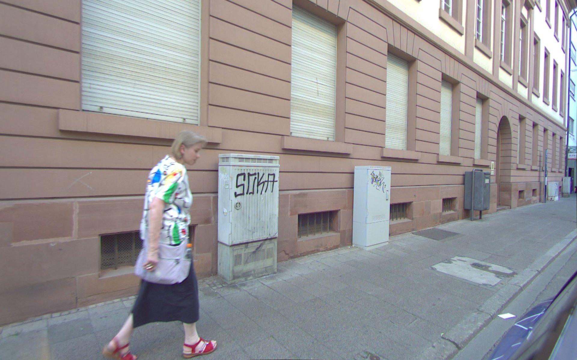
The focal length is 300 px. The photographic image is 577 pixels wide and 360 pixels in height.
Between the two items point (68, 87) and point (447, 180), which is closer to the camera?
point (68, 87)

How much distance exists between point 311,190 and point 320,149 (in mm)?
682

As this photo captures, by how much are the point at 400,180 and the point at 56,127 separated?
621 centimetres

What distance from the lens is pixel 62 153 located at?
281 centimetres

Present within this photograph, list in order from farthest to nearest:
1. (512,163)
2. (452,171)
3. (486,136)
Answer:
(512,163) → (486,136) → (452,171)

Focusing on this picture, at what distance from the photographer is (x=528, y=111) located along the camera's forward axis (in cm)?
1402

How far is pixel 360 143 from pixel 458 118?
198 inches

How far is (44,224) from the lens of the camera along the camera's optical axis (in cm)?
270

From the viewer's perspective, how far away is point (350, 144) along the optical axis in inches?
216

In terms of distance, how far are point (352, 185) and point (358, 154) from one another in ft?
1.99

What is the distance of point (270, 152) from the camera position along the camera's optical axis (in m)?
4.40

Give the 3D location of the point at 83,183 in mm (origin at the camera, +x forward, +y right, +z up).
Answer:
(2917, -1968, -62)

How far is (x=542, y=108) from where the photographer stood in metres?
15.6

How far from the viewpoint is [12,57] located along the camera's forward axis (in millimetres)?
2585

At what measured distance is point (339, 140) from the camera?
212 inches

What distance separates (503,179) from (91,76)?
49.7ft

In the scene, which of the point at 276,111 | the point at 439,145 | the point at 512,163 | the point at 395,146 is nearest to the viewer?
the point at 276,111

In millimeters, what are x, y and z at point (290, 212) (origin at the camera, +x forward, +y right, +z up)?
(4592, 87, -538)

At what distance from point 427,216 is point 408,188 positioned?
122 cm

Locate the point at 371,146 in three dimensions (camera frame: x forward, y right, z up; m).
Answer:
(6.03, 1.76, 0.58)

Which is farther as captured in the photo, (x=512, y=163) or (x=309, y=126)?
(x=512, y=163)

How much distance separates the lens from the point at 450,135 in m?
8.99

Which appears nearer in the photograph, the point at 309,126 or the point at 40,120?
the point at 40,120
